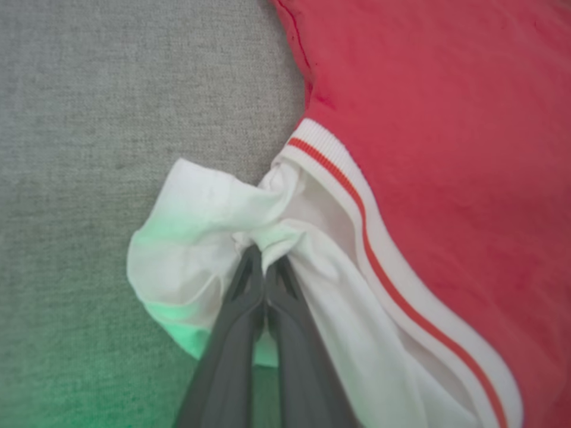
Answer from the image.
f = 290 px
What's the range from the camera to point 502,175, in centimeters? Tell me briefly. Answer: The distance between the lens and point 502,175 is 14.0 cm.
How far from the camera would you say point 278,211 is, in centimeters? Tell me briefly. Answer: Looking through the camera, point 278,211 is about 10.3 cm away.
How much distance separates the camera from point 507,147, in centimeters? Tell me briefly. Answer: From the lens, point 507,147 is about 14.6 cm away.
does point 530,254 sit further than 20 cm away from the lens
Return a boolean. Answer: false
